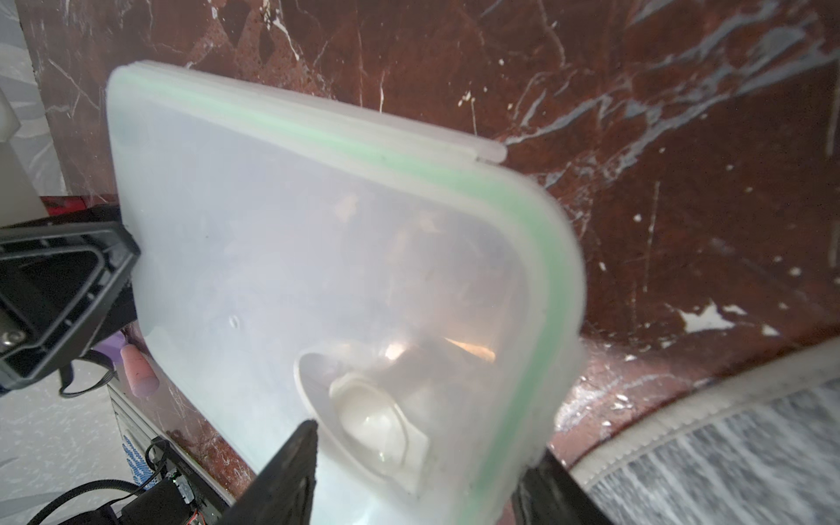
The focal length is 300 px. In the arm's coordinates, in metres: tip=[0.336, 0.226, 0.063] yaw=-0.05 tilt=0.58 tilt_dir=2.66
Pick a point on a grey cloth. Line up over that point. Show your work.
Grey cloth: at (754, 469)
Going straight down, the gripper lands at: (473, 349)
Offset right in the image ≈ 0.094 m
Offset up in the image ≈ -0.007 m
Image right, in the arm's axes = (cos(yaw), sin(yaw)) = (cos(-0.05), sin(-0.05)) = (0.999, -0.050)
Image up, in the arm's axes = (-sin(yaw), cos(yaw)) = (0.050, 0.999)
Move = offset right * image right + offset up * image up = 0.094 * (0.999, -0.050) + (-0.007) * (0.050, 0.999) = (0.094, -0.012) m
Target = tip + move = (0.336, 0.226) + (0.094, -0.012) = (0.430, 0.214) m
Distance to move = sqrt(0.094^2 + (-0.012)^2) = 0.095 m
Lined up before the move (within 0.02 m)? 0.095 >= 0.02, so no
